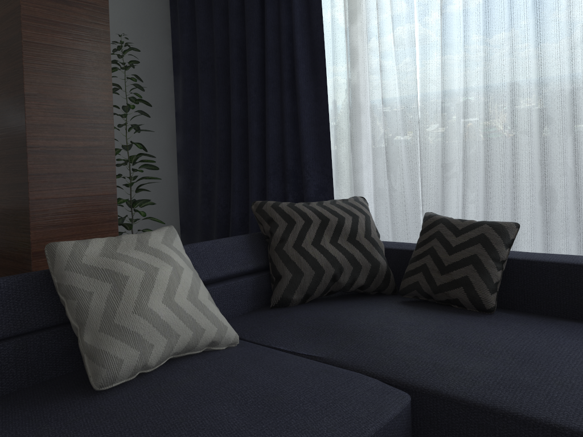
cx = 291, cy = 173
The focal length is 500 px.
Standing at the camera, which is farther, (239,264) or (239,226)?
(239,226)

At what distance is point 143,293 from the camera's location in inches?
57.4

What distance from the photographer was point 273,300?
2.05 metres

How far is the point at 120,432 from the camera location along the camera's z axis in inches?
43.7

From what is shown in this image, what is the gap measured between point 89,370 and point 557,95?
7.63ft

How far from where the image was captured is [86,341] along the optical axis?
1346 mm

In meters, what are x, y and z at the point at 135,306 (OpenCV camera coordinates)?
(-0.44, 0.38, 1.42)

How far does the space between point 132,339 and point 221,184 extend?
8.39 ft

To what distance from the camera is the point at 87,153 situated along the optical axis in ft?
8.54

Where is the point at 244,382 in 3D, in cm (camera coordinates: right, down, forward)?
(-12, 55, 133)

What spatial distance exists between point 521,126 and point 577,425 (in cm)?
174

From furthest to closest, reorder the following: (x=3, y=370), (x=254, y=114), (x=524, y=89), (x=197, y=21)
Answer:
(x=197, y=21) > (x=254, y=114) > (x=524, y=89) > (x=3, y=370)

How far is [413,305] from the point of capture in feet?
6.54

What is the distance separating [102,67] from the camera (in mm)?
2678

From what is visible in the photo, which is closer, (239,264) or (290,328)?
(290,328)

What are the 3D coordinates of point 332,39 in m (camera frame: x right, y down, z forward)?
(0.27, -0.87, 3.27)

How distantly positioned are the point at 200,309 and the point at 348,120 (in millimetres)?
1978

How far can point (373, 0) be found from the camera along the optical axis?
3.09m

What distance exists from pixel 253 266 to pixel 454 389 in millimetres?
1031

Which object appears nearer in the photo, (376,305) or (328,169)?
(376,305)

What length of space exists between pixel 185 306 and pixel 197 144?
8.96 feet

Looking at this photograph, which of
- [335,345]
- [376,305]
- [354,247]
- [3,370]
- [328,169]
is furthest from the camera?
[328,169]

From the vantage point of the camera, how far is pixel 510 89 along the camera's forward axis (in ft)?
8.39
